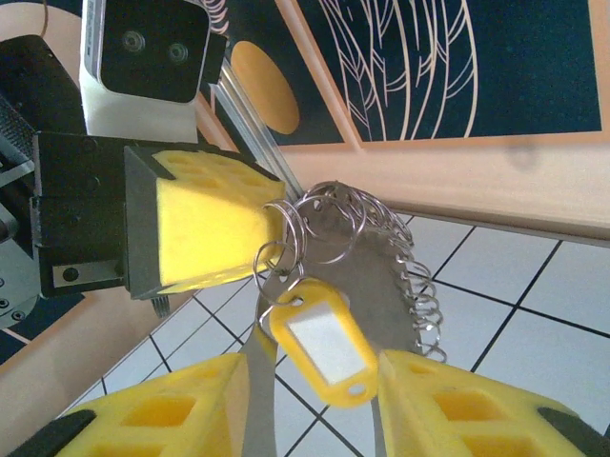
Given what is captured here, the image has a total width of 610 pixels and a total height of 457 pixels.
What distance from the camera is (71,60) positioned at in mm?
595

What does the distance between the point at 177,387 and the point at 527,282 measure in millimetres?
397

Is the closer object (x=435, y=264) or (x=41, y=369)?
(x=435, y=264)

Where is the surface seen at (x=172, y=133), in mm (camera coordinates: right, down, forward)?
(-63, -47, 177)

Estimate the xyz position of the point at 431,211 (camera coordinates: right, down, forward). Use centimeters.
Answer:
(19.2, -3.1, 56.9)

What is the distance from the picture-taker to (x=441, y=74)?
0.402 meters

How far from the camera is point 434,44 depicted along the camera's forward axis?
0.385 meters

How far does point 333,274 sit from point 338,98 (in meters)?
0.481

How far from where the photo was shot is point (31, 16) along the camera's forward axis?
0.562m

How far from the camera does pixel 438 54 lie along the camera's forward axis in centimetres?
39.0

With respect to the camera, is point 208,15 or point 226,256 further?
point 208,15

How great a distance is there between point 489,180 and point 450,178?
5.4 centimetres

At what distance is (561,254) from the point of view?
0.384m

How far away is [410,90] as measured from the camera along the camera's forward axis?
446 mm

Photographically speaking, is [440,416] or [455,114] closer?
[440,416]

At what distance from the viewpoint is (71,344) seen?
2.162 feet

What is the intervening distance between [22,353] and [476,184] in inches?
29.49
